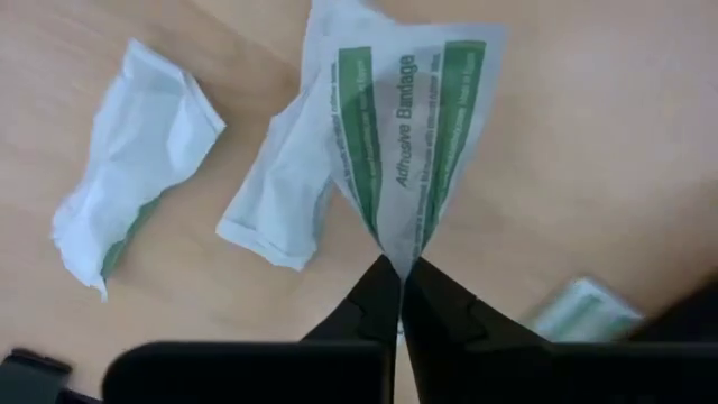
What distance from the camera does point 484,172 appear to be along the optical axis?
114mm

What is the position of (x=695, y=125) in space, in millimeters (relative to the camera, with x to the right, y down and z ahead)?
(98, -23, 106)

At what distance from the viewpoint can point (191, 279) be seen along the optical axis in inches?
5.41

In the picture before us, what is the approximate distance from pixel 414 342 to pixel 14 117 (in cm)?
13.2

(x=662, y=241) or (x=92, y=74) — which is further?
(x=662, y=241)

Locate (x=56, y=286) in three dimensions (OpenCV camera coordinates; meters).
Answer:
(-0.119, 0.032, 0.140)

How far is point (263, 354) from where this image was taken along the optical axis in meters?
0.03

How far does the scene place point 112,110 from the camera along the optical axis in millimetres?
100

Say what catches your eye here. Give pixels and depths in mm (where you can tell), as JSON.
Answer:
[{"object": "bandage strip", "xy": [397, 249]}, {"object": "crumpled strip", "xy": [132, 157], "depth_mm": 107}]

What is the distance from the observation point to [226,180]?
0.383 feet

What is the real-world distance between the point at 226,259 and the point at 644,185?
0.474ft

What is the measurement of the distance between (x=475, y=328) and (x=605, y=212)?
88 mm

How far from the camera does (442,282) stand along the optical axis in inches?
3.24

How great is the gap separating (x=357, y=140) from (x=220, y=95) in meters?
0.04

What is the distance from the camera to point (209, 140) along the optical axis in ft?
0.35

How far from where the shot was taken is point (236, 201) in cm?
11.7
